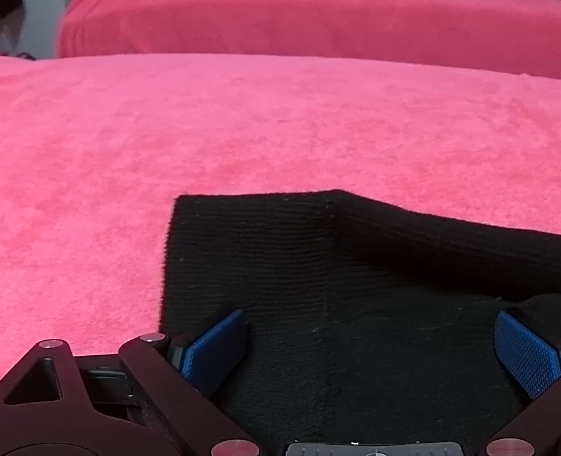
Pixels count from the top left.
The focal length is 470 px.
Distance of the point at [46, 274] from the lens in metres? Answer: roughly 0.219 metres
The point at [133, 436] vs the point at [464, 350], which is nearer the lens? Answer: the point at [133, 436]
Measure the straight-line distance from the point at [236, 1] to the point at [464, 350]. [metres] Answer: roughly 0.831 metres
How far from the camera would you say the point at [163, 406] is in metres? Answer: roughly 0.080 metres
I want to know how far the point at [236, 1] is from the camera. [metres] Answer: roughly 0.817 metres
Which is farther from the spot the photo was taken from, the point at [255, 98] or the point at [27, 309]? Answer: the point at [255, 98]
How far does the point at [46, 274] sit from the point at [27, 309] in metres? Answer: roughly 0.023 metres
